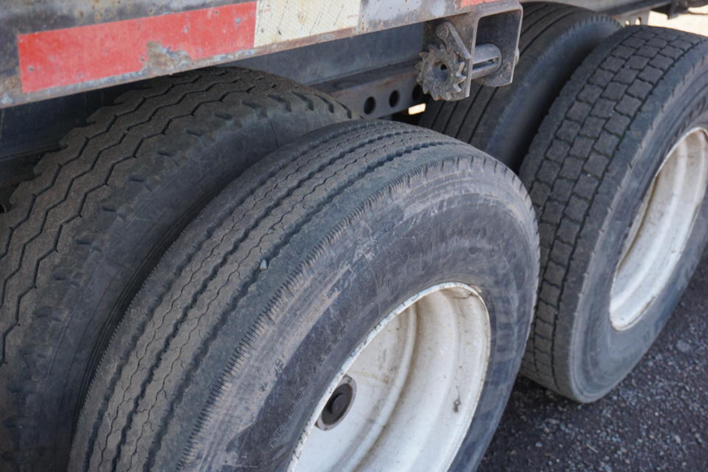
What is the distance between the camera and the sprocket gear seen at (440, 72)?
(A) 762 centimeters (B) 1391 centimeters (C) 417 centimeters (D) 229 centimeters
(D)

Depth estimate for the surface at (16, 321), please.
(A) 213 centimeters (B) 314 centimeters
(A)

Is the surface at (389, 255) nearer than 500 centimeters to the camera or not?
(A) No (B) Yes
(B)

Measure how far the sprocket gear seen at (440, 72) and the surface at (389, 255) are from each other.
(A) 73 centimeters (B) 42 centimeters (C) 126 centimeters (D) 219 centimeters
(B)

